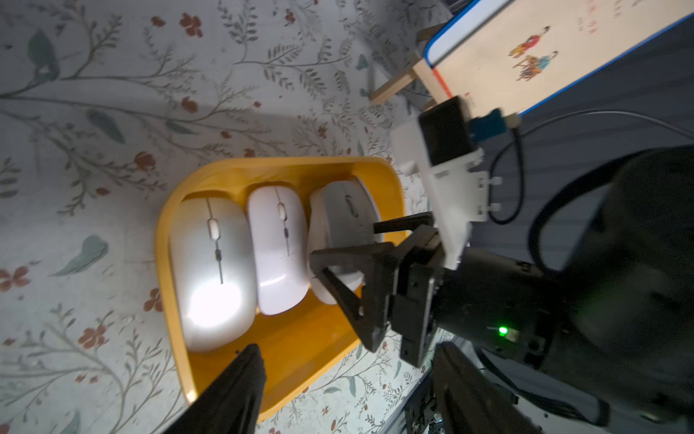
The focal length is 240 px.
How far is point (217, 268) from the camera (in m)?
0.17
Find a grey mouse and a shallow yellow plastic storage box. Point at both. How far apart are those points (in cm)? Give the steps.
Grey mouse: at (213, 263), depth ~ 17.2 cm
Shallow yellow plastic storage box: at (304, 338), depth ~ 23.2 cm
Offset across the image ~ 9.5 cm
Depth offset = 23.2 - 17.2 = 6.0 cm
Straight-line distance = sqrt(offset across the image**2 + depth offset**2) = sqrt(9.5**2 + 6.0**2) = 11.2 cm
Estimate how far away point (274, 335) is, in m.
0.23
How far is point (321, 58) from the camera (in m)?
0.29
